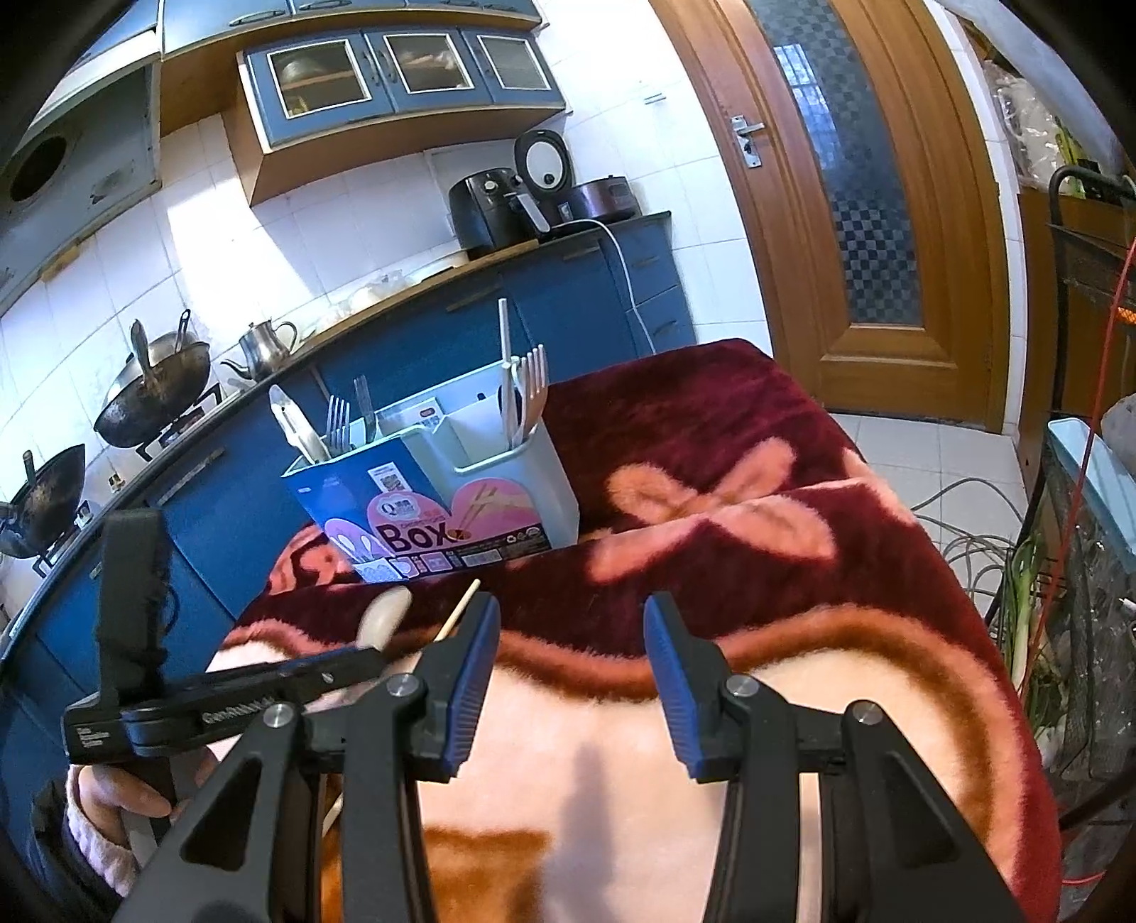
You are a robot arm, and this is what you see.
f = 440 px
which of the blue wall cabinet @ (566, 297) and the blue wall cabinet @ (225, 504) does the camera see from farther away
the blue wall cabinet @ (566, 297)
